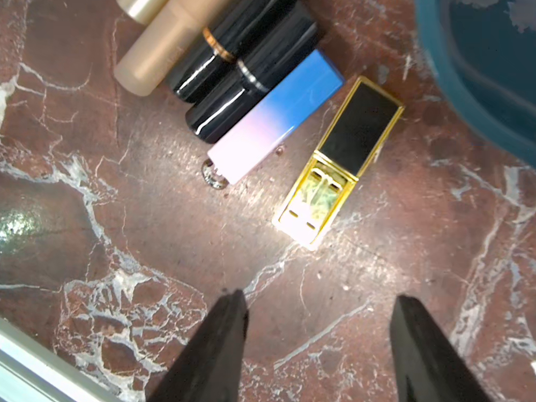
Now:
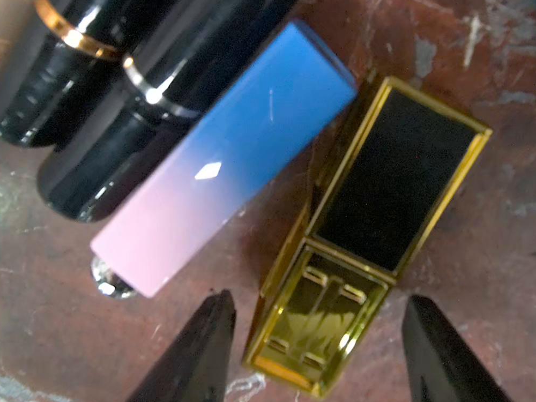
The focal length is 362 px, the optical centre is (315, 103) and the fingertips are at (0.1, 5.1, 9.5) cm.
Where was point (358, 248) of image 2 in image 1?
[339, 160]
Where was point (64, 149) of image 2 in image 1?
[200, 103]
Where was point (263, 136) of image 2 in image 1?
[298, 102]
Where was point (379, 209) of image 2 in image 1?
[351, 141]
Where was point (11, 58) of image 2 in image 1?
[184, 58]
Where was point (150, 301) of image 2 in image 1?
[226, 201]
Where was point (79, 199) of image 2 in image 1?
[205, 129]
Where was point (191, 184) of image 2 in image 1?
[261, 123]
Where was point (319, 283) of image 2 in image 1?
[318, 178]
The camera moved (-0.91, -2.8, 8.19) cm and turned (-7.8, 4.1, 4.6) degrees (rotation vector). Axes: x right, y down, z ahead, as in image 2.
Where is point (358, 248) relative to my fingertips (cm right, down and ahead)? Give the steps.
Match in image 1: (339, 160)
Lens distortion: small
Corrected for the turn = (339, 160) rotated by (7.8, -4.1, -4.6) degrees = (315, 109)
Parallax in y = 109 - 248 = -139 px
Pixels from centre = 109 - 103 = 6 px
Depth = (focal length · move down - pixels from centre · move ahead) / parallax = (362 · (-2.8) - 6 · 8.19) / (-139) = (-1013.6 - 49.14) / (-139) = -1062.74 / (-139) = 7.6 cm
Right of the camera ≈ 0.9 cm
Down from the camera ≈ 2.8 cm
Offset = (right, down, depth) - fingertips = (0.9, 2.8, 7.6) - (0.1, 5.1, 9.5) = (0.8, -2.3, -1.9) cm
Between the fingers? no
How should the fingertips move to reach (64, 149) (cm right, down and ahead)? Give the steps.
Match in image 1: (200, 103)
Lens distortion: small
Corrected for the turn = (200, 103) rotated by (7.8, -4.1, -4.6) degrees = (168, 63)
Parallax in x = 168 - 64 = 104 px
Pixels from centre = 168 - 315 = -147 px
Depth = (focal length · move right - pixels from centre · move ahead) / parallax = (362 · (-0.91) - (-147) · 8.19) / 104 = (-329.42 - (-1203.93)) / 104 = 874.51 / 104 = 8.4 cm
Right of the camera = (x - centre x) · depth / focal length = (64 - 315) · 8.4 / 362 = -5.8 cm
Down from the camera = (y - centre y) · depth / focal length = (149 - 103) · 8.4 / 362 = 1.1 cm
Offset = (right, down, depth) - fingertips = (-5.8, 1.1, 8.4) - (0.1, 5.1, 9.5) = (-5.9, -4.0, -1.1) cm
Between the fingers? no
